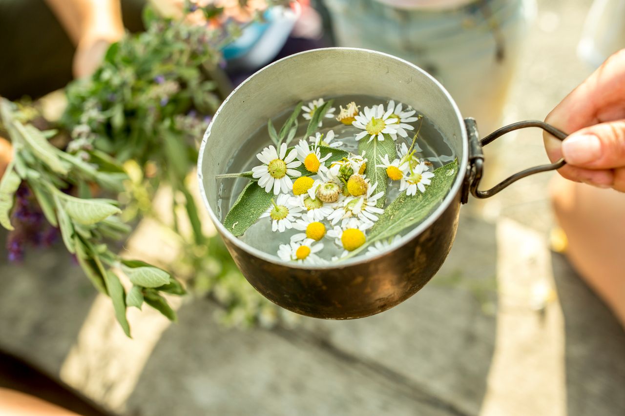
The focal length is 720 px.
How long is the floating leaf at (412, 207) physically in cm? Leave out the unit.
6.4
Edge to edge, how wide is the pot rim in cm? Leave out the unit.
11.3
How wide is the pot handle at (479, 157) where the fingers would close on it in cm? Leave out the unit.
3.5
